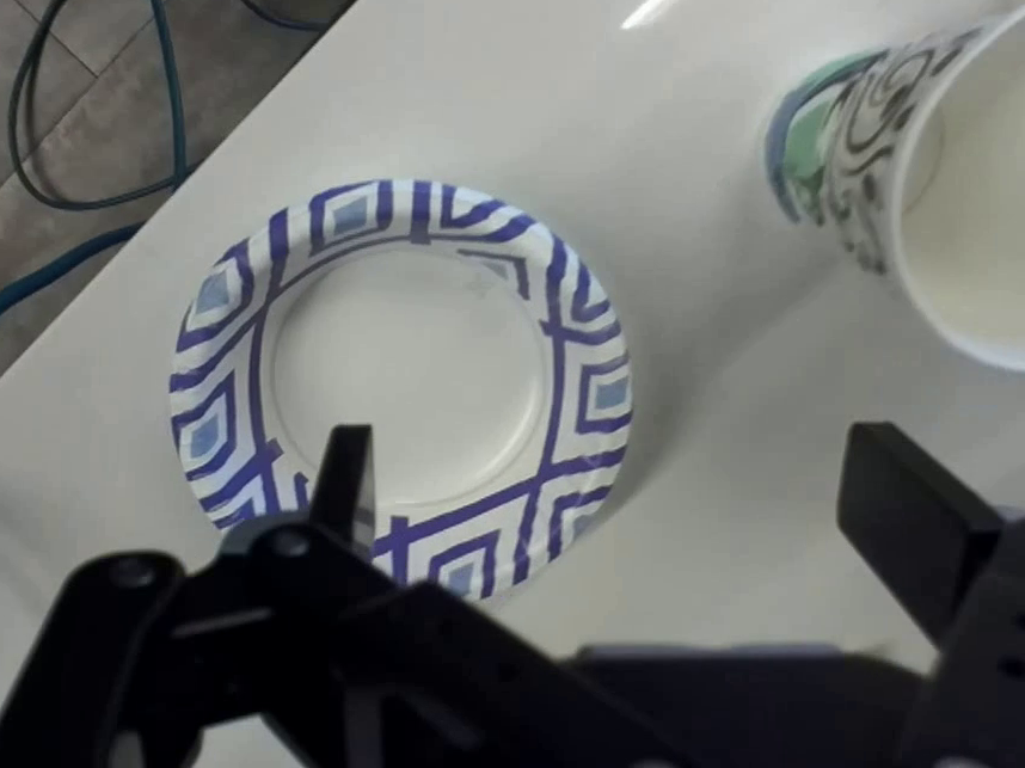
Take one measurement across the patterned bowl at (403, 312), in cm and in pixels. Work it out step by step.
Physical size ≈ 15.0 cm
Edge pixels: (188, 312), (625, 443)
Size in the image = sqrt((625 - 188)^2 + (443 - 312)^2) = 456 px
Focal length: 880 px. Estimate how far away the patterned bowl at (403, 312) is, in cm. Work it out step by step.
Distance from the camera = focal length * physical size / size in the image = 880 * 15.0 / 456 = 28.9 cm
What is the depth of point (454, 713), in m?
0.081
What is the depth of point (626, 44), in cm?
28.7
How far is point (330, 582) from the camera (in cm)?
10.7
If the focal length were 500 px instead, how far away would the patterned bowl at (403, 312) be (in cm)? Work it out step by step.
Distance from the camera = focal length * physical size / size in the image = 500 * 15.0 / 456 = 16.4 cm
